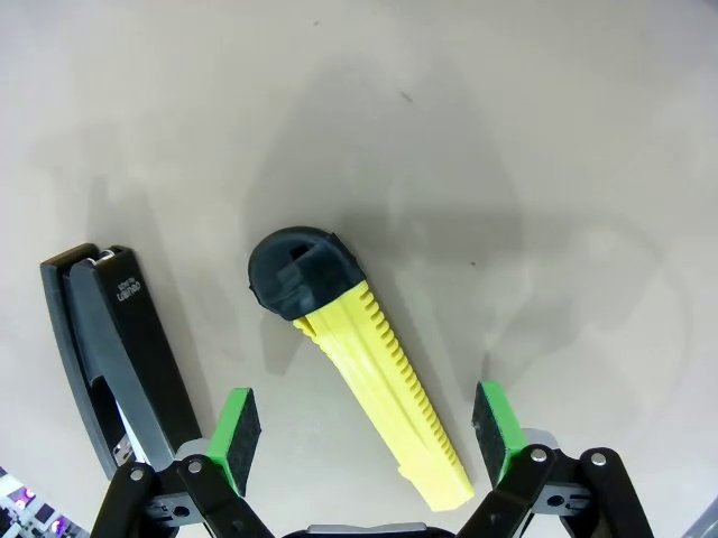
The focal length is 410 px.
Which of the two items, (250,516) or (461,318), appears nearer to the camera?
(250,516)

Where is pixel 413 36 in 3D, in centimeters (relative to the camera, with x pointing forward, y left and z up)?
(11.5, -1.7, 7.8)

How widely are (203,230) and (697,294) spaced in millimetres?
198

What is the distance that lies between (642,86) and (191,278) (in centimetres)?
18.4

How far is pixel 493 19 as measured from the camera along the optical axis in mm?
109

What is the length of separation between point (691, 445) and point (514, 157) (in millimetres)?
175

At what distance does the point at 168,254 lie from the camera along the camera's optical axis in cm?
15.1

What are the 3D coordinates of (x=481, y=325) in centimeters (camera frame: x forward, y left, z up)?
(14.2, -4.4, -1.7)

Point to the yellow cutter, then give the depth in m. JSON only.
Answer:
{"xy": [376, 386], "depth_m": 0.141}

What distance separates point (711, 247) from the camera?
0.385ft

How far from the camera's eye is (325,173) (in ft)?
0.437

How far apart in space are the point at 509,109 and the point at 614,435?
5.71 inches

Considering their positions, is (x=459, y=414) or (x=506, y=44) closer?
(x=506, y=44)

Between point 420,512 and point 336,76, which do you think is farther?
point 420,512

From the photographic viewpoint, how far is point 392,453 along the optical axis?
16.5cm

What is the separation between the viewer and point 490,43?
0.112 m

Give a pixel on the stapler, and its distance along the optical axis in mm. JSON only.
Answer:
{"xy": [107, 360], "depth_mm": 140}

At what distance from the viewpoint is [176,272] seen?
153 millimetres

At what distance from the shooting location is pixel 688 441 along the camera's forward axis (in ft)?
0.474
